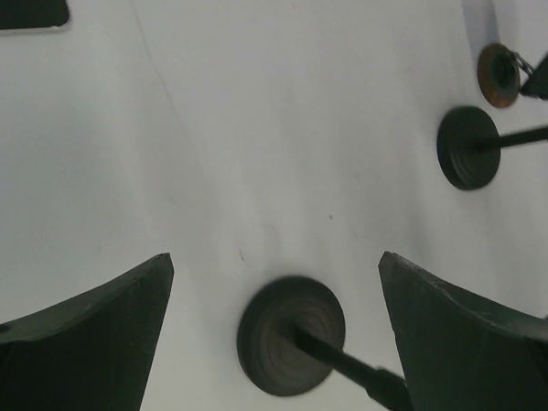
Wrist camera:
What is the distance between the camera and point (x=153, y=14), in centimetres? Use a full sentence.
From the viewpoint of this photo, point (x=153, y=14) is 30.1 cm away.
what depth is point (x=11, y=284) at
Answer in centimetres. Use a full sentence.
The z-distance from the camera to point (x=11, y=284) is 24.9 cm.
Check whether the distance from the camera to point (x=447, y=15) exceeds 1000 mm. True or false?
False.
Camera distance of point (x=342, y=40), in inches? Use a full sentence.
Point (x=342, y=40) sits 15.3 in from the camera.
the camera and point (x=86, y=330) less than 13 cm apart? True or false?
True.
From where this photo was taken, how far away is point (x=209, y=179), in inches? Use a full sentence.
Looking through the camera, point (x=209, y=179) is about 12.4 in away.
